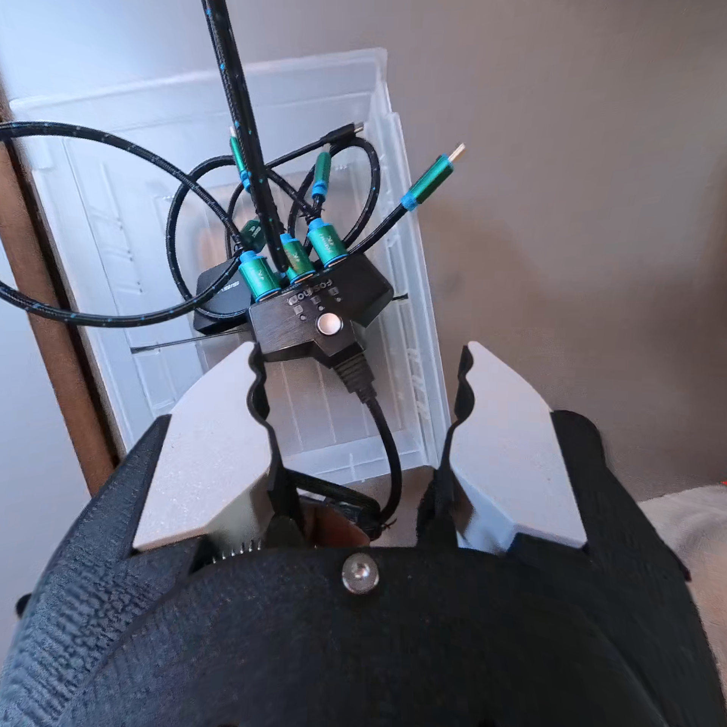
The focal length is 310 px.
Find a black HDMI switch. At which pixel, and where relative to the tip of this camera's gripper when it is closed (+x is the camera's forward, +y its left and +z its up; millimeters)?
(315, 315), offset (54, 31, 22)

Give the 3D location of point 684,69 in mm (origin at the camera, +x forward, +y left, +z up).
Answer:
(297, -313, 287)

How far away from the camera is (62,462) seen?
10.23 inches

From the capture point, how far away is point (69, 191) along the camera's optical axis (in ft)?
0.613

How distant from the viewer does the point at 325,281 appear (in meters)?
0.201

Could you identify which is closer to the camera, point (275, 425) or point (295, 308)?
point (295, 308)

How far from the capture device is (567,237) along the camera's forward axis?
1.015 feet

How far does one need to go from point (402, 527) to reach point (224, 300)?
0.292 metres

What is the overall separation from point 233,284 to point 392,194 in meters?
0.141

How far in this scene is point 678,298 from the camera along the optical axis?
1.077 ft

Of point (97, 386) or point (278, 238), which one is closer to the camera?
point (278, 238)

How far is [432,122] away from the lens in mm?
284

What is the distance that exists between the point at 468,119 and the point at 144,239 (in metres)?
0.305

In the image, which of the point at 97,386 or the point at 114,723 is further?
the point at 97,386

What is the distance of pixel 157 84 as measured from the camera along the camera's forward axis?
179mm

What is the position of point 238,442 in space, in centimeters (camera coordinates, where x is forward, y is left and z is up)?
(7.8, 3.2, -2.0)

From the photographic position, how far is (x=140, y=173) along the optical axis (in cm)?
24.0

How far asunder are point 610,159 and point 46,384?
1.814 ft

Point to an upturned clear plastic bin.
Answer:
(354,425)
